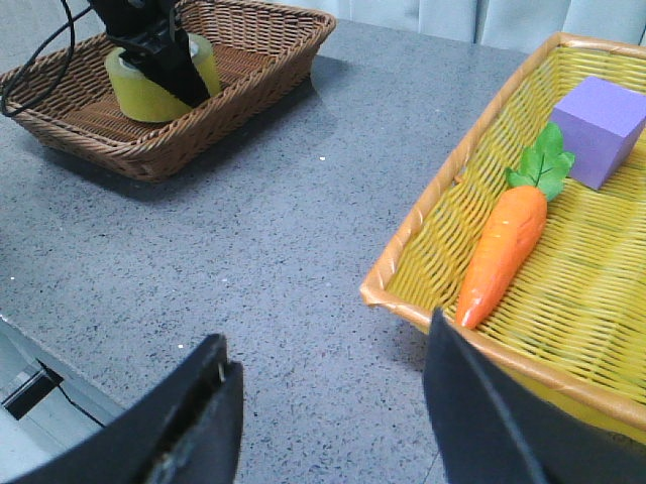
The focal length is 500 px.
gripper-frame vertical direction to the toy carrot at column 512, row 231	down
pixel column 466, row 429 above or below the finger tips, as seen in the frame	below
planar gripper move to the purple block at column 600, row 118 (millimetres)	right: 216 / up: 15
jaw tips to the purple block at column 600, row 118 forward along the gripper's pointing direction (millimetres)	306
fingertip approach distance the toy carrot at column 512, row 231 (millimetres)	233
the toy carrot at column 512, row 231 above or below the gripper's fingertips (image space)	above
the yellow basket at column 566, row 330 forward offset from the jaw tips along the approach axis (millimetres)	187
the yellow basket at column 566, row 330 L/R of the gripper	right
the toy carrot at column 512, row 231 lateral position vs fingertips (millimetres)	right: 131
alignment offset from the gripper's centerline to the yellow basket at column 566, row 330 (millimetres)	right: 157 / down: 105
